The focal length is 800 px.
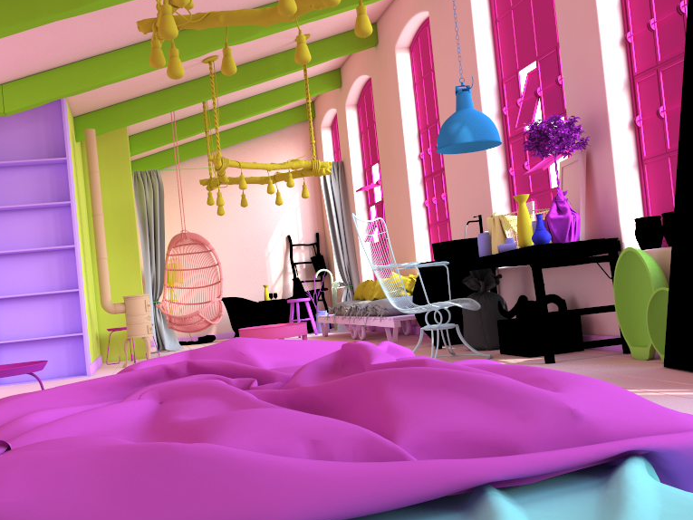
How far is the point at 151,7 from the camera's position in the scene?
7.17m

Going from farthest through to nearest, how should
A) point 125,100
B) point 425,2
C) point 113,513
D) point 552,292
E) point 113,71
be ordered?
point 125,100
point 425,2
point 113,71
point 552,292
point 113,513

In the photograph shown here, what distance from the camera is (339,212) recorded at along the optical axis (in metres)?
12.8

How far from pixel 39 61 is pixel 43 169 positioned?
1.57 m

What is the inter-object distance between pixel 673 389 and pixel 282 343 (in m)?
2.18

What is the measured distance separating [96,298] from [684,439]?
9788 millimetres

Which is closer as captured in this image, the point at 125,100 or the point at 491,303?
the point at 491,303

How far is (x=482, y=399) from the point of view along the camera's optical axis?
1.55 metres

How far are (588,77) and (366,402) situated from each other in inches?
196

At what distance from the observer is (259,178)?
10578 millimetres

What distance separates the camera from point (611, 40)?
5.85 metres

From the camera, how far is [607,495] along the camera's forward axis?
54.9 inches

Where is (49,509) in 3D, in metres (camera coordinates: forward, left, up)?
(1.17, 0.44, -0.37)

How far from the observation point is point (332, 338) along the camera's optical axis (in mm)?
11133

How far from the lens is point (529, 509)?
138 cm

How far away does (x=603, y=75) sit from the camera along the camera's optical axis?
229 inches

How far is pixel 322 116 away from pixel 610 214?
8.79m

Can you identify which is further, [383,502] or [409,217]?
[409,217]

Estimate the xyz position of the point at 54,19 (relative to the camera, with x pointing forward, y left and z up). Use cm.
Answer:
(589, 216, 178)

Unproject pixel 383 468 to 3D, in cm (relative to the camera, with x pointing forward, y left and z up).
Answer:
(133, -6, -35)

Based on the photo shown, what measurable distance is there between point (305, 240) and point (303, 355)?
11.9 meters

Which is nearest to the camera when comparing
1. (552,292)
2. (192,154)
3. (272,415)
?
(272,415)
